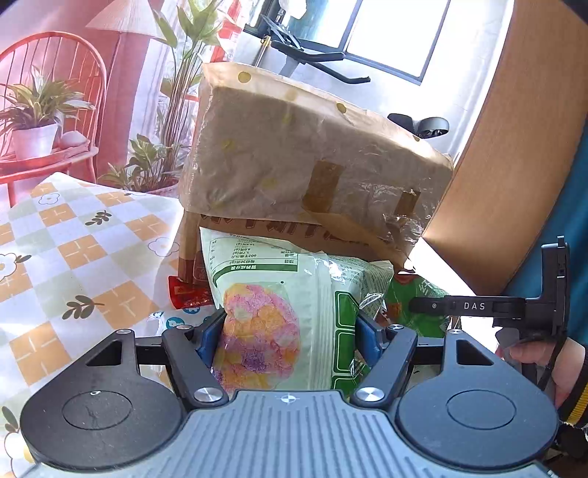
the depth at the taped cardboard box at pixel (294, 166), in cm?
23.8cm.
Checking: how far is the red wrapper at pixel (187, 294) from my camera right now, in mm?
280mm.
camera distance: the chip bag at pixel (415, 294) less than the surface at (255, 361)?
No.
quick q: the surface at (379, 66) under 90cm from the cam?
No.
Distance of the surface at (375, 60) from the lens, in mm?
1181mm.
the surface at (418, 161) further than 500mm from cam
No.
